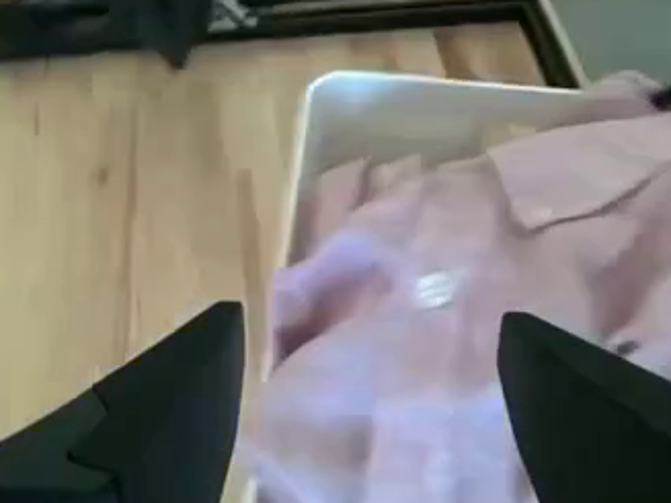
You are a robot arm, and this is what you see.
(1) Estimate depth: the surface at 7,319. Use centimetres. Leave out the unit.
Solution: 52.7
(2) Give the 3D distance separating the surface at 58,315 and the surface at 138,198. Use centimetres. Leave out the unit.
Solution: 12.6
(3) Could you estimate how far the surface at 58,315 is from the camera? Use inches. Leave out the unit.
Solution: 20.9
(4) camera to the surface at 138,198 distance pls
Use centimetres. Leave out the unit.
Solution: 59.3
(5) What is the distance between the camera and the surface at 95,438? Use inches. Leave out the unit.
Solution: 2.5
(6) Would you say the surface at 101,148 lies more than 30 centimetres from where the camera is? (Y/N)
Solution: Y
